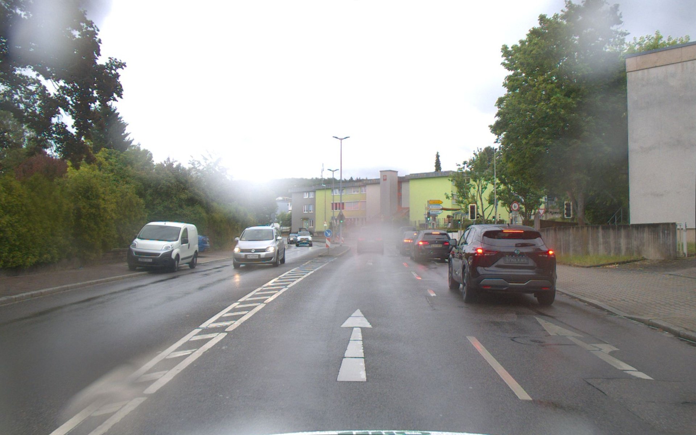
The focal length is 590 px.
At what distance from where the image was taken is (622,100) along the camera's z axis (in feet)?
115

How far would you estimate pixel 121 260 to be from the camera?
2419 cm

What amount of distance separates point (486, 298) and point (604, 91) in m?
22.3

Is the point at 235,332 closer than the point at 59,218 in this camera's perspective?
Yes

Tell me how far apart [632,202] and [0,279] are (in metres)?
26.1

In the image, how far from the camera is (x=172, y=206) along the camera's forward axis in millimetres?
33852

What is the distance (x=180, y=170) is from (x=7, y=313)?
26239 millimetres

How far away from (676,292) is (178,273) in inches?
599

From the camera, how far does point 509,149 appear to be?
106 ft

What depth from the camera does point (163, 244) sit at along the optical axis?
68.2ft

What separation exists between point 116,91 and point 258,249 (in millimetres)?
7569

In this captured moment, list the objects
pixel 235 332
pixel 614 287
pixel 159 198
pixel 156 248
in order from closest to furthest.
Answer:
pixel 235 332
pixel 614 287
pixel 156 248
pixel 159 198

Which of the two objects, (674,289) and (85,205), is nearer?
(674,289)

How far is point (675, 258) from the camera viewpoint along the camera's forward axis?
64.2 ft

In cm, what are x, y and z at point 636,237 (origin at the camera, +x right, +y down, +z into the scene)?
(1009, 81, 2090)

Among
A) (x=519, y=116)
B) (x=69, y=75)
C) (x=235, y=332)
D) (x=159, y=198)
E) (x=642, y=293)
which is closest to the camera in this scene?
(x=235, y=332)

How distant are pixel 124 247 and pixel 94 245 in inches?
170

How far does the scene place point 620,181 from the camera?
127 feet

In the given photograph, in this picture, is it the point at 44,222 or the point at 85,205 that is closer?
the point at 44,222

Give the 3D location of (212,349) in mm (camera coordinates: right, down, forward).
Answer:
(-1696, 1548, 7012)

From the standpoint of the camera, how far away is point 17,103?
18380mm

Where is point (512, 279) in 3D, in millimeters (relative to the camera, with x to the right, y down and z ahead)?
(3054, 1210, 11304)

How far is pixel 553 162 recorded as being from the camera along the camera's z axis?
30494 millimetres
